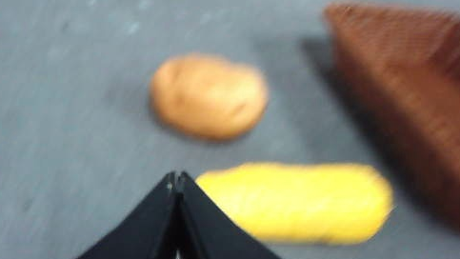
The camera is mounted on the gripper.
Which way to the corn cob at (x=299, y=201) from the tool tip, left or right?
Right, as far as I can tell.
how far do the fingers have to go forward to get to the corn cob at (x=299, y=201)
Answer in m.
Around 0.109m forward.
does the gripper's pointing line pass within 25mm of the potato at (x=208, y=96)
no
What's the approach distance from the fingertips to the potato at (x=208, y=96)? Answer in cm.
18.6cm more.
